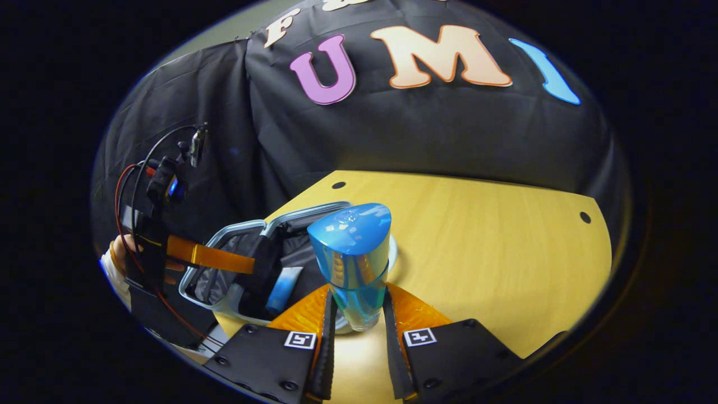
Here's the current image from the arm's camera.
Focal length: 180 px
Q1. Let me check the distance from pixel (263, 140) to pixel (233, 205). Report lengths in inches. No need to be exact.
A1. about 17 inches

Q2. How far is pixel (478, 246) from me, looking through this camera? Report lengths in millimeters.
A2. about 296 millimeters

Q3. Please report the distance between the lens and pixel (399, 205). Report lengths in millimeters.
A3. about 488 millimeters

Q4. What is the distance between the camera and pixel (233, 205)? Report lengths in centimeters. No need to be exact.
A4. about 82 centimeters

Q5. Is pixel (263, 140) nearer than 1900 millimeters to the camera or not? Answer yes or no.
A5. yes

